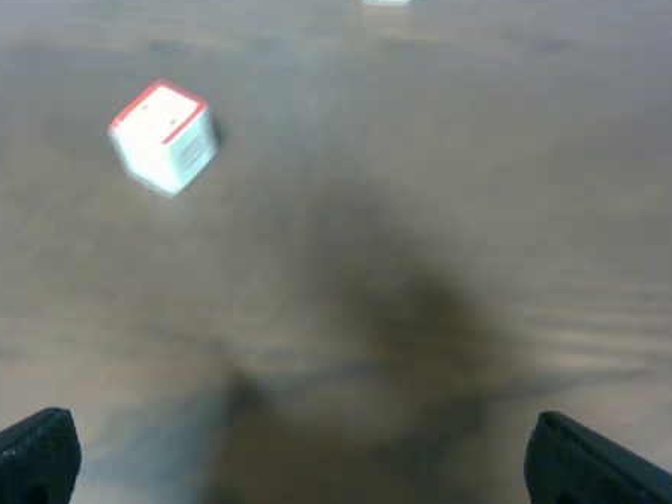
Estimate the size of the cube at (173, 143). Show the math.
Actual size ≈ 4.1 cm
Edge pixels: (132, 102), (199, 169)
Size in the image = √((199 - 132)² + (169 - 102)²) = 95 px
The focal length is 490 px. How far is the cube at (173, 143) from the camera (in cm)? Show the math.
Depth = focal length · actual size / size in the image = 490 · 4.1 / 95 = 21.1 cm
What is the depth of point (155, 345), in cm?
19.3
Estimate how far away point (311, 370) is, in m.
0.19
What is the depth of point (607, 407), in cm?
17.8
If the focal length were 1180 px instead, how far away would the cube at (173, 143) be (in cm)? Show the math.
Depth = focal length · actual size / size in the image = 1180 · 4.1 / 95 = 50.9 cm
